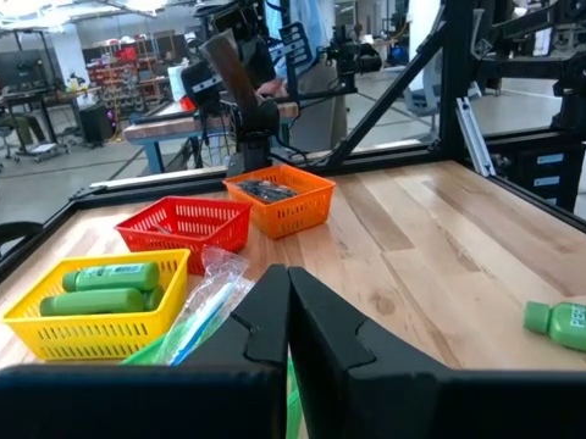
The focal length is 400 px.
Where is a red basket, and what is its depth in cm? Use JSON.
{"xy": [205, 221], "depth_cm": 56.0}
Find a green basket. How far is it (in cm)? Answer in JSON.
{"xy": [148, 349], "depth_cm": 27.8}
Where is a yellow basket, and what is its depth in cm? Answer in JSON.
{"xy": [105, 335], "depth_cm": 34.4}
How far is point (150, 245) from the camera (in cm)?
47.8
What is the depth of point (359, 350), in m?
0.06
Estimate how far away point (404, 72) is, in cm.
67.4
